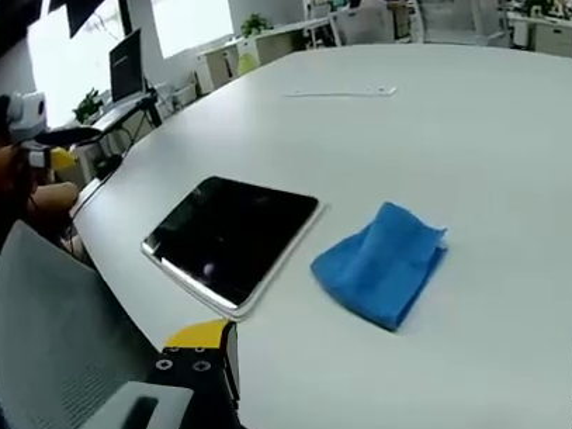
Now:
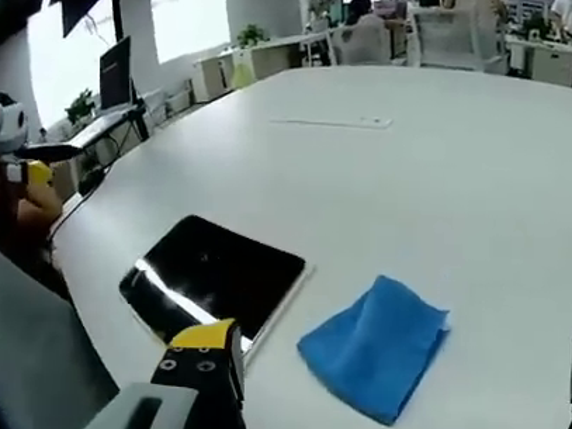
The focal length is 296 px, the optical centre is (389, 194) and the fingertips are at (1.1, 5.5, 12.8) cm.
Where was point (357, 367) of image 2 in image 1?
[363, 281]
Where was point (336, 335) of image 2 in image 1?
[345, 253]
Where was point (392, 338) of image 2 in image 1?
[395, 254]
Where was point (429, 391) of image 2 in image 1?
[429, 301]
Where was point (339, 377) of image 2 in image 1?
[346, 289]
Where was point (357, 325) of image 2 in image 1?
[364, 244]
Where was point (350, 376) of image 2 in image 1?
[356, 288]
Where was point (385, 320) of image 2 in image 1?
[389, 239]
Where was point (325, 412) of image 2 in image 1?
[332, 326]
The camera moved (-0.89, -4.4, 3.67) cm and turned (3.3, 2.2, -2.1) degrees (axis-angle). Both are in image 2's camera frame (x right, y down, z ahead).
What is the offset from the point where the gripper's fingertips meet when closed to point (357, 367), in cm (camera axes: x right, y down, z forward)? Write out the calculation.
In image 1: (363, 281)
Lens distortion: too large to triangulate
Depth by eye: about 18.1 cm
Right of the camera: about -2.3 cm
Down from the camera: about 12.1 cm
Offset = (right, down, depth) - fingertips = (-2.3, 12.1, 18.1) - (1.1, 5.5, 12.8) = (-3.4, 6.6, 5.3) cm
Would closing now pinch that exact spot? no
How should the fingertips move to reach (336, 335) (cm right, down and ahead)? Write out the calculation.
In image 1: (345, 253)
Lens distortion: too large to triangulate
Depth by eye: about 20.8 cm
Right of the camera: about -4.1 cm
Down from the camera: about 10.9 cm
Offset = (right, down, depth) - fingertips = (-4.1, 10.9, 20.8) - (1.1, 5.5, 12.8) = (-5.2, 5.4, 8.0) cm
Would closing now pinch that exact spot? no
